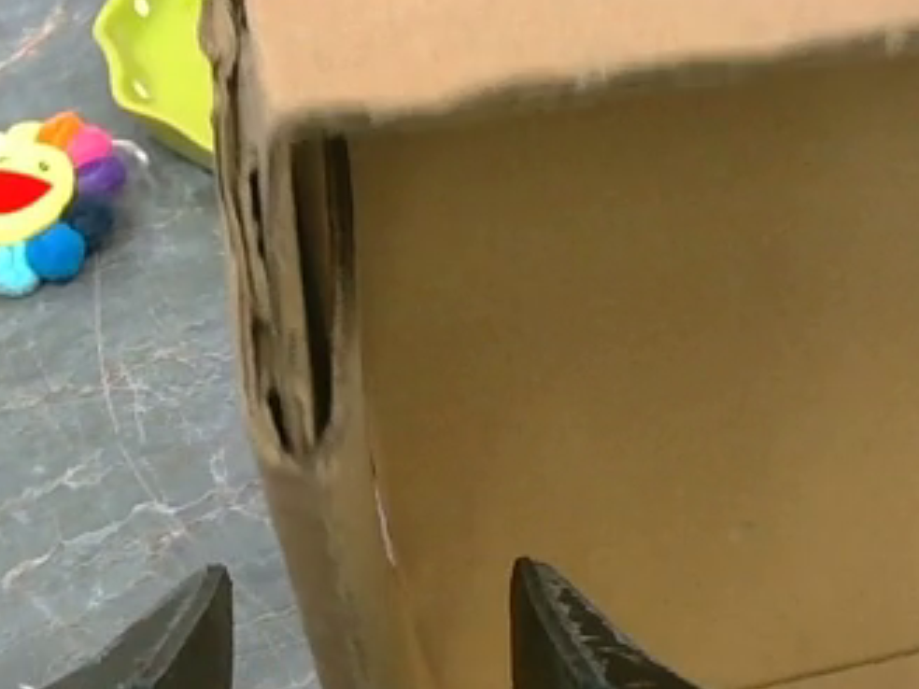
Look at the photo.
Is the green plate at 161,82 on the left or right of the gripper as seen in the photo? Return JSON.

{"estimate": "left"}

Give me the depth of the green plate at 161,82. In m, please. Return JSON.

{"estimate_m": 0.390}

